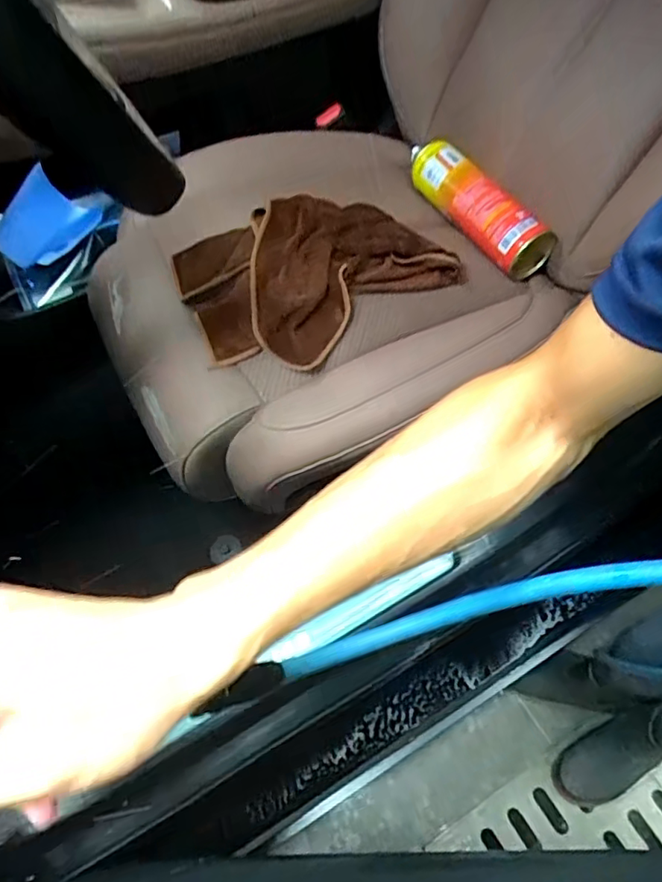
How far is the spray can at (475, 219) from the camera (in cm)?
74.3
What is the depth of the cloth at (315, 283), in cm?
64.4
